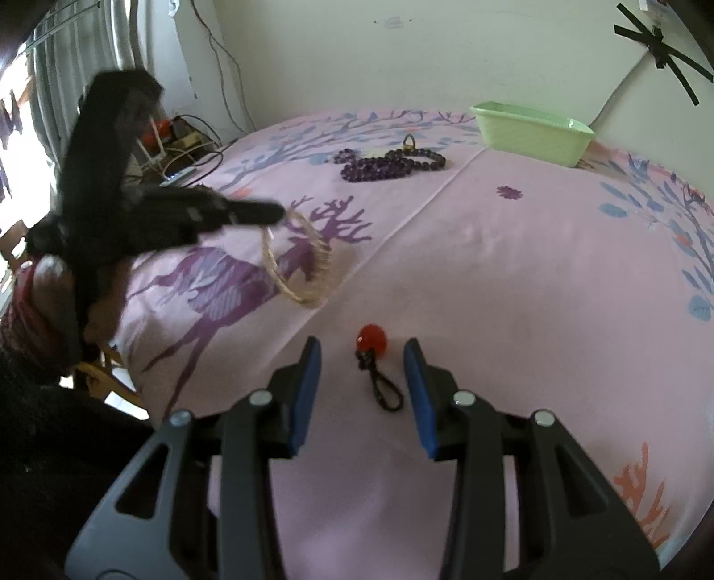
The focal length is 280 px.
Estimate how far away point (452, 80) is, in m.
0.391
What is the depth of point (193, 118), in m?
0.642
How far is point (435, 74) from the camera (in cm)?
40.0
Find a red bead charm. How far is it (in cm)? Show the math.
Pixel: (370, 337)
Opposite edges: (358, 334), (387, 345)
Size in the image = sqrt((387 - 358)^2 + (345 - 334)^2) = 31 px
True size: about 1.5 cm
Depth = focal length * true size / size in the image = 280 * 1.5 / 31 = 13.5 cm
